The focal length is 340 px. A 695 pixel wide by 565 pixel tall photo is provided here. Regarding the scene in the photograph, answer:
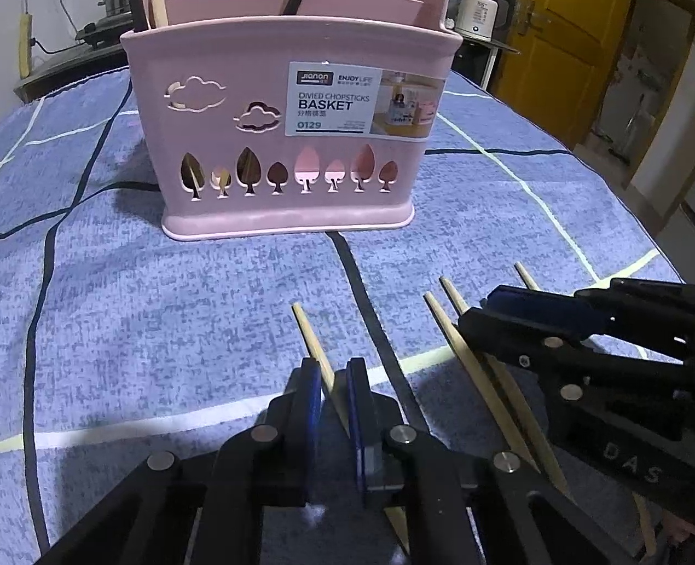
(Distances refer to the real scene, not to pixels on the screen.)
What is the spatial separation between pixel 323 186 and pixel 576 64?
1.853 meters

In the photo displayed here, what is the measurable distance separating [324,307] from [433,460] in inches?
3.48

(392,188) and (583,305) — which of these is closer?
(583,305)

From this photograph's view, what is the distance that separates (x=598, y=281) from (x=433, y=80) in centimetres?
17.4

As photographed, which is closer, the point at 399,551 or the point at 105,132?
the point at 399,551

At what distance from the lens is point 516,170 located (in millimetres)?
256

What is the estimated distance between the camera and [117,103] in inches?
10.66

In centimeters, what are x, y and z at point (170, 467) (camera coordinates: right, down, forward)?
(-4.1, 4.3, 6.2)

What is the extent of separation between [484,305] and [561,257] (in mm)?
87

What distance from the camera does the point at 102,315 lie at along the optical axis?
0.124m

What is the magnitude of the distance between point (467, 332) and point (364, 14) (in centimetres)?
16.2

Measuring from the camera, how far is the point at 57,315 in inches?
4.60

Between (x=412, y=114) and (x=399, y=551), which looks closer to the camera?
(x=399, y=551)

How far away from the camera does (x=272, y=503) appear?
67mm

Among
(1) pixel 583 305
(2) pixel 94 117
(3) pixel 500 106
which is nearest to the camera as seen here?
(1) pixel 583 305

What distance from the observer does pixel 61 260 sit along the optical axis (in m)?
0.135

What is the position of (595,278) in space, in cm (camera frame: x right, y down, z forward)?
(17.3, -0.3, 18.8)

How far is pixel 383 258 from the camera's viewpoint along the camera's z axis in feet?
0.556

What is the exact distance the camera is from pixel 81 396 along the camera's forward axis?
3.94 inches

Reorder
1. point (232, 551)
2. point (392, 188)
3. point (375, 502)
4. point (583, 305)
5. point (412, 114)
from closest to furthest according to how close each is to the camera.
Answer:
point (232, 551) < point (375, 502) < point (583, 305) < point (412, 114) < point (392, 188)

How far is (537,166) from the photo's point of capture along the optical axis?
0.271 meters

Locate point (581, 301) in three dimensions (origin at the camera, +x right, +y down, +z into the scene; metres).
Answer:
(0.101, 0.008, 0.119)

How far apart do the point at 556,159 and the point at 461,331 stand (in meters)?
0.278
